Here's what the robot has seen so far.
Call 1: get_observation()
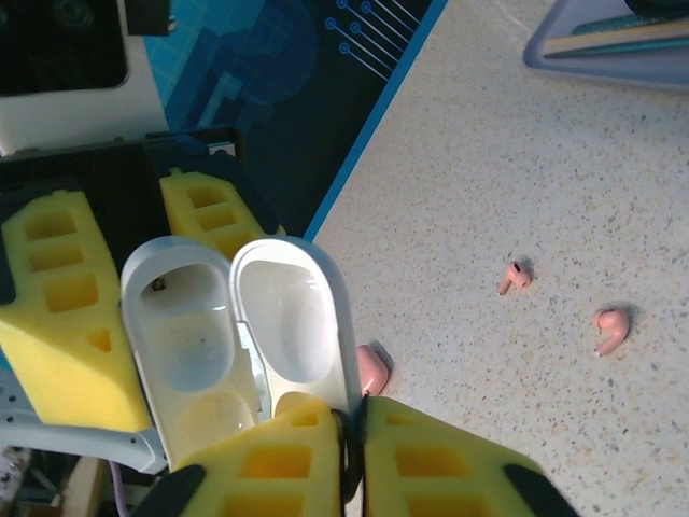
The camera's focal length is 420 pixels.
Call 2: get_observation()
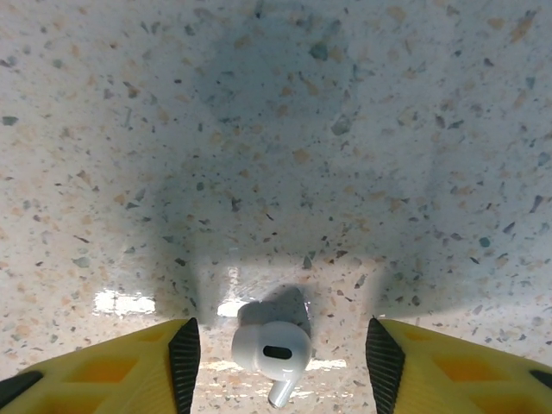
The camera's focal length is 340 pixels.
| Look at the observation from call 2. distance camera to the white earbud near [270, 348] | 89 mm |
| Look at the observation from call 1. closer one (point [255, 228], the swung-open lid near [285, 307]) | the swung-open lid near [285, 307] |
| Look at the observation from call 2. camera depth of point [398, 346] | 72 mm |
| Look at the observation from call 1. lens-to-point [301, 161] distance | 752 mm |
